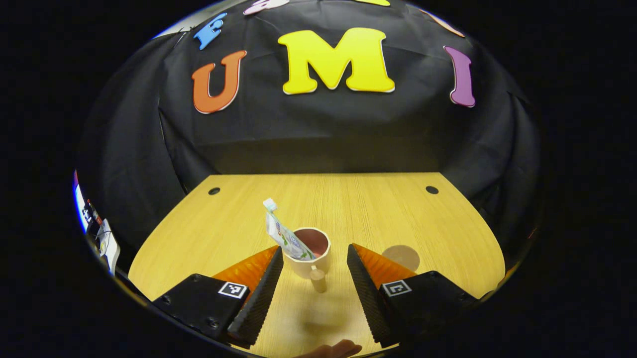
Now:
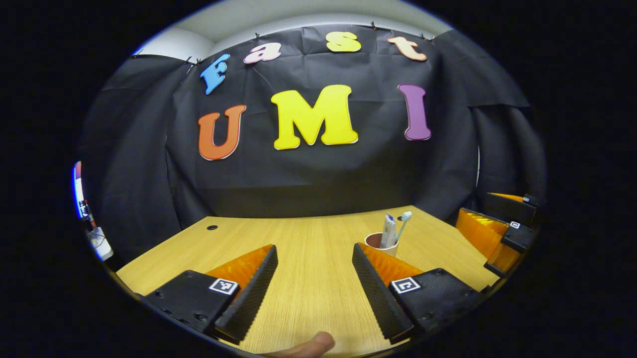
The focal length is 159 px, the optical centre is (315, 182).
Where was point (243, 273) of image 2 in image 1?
on the gripper
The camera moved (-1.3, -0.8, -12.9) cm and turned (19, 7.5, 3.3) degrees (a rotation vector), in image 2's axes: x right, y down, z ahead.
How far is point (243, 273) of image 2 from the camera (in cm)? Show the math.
Match in image 1: it moves with the camera, so can't triangulate
Depth by eye ≈ 8.3 cm
